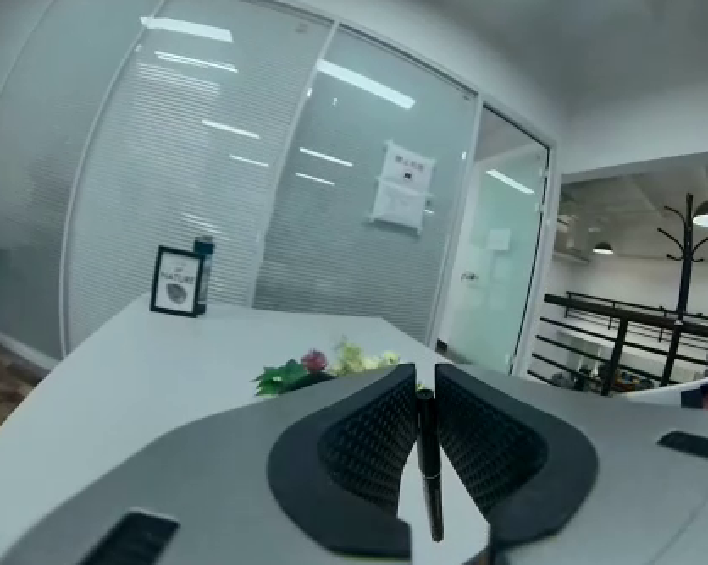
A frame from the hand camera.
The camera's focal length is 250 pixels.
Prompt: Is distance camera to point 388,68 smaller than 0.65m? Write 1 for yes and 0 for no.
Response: 0

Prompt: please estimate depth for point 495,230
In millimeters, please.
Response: Roughly 2113mm.

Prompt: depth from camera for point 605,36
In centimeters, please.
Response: Depth: 82.7cm.

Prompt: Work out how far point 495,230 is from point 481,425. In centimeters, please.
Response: 246.0cm or so.

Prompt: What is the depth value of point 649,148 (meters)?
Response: The depth is 0.907m.

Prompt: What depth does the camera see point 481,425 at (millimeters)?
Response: Roughly 74mm from the viewpoint.

